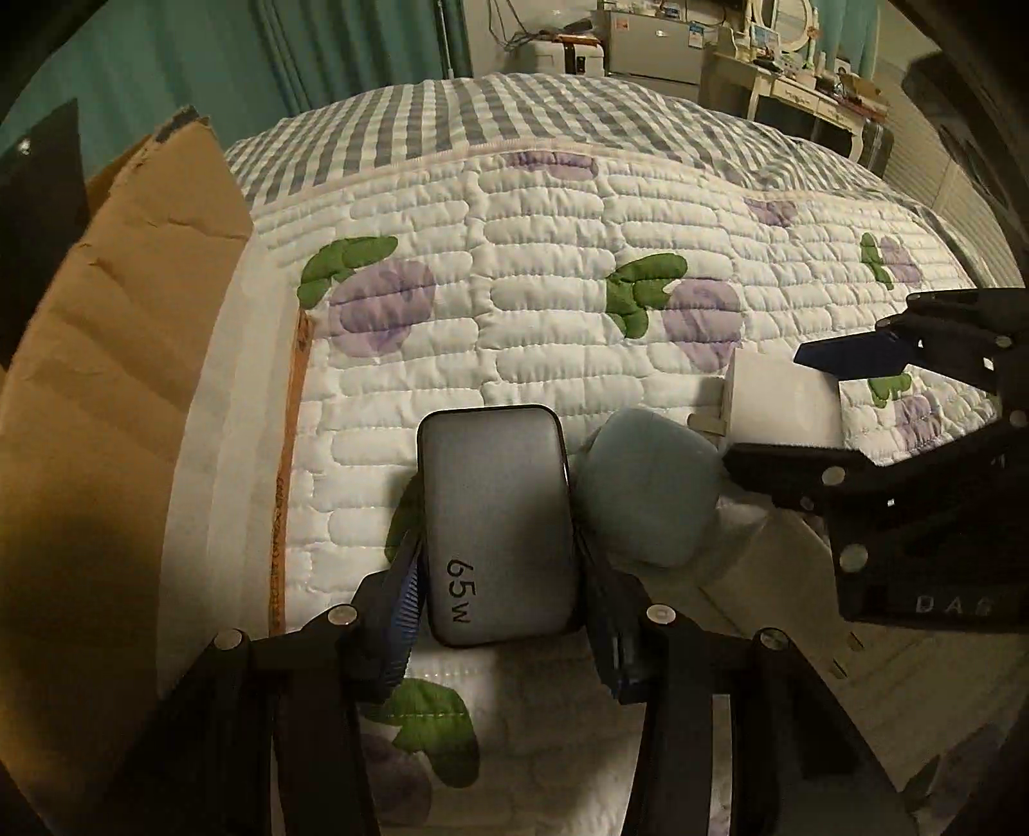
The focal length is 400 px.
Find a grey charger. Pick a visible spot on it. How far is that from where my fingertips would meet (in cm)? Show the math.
Where the fingertips would meet: pixel (496, 544), depth: about 13.1 cm
Grey charger: pixel (501, 564), depth: about 9.7 cm
Forward = object depth - fingertip depth = 9.7 - 13.1 = -3.4 cm
Right of the fingertips: about 0.1 cm
Down from the fingertips: about -0.4 cm
Distance = sqrt(forward^2 + right^2 + down^2) = sqrt((-3.4)^2 + 0.1^2 + (-0.4)^2) = 3.4 cm
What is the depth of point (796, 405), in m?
0.12
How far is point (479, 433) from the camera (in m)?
0.11
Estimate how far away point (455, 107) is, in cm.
19.9
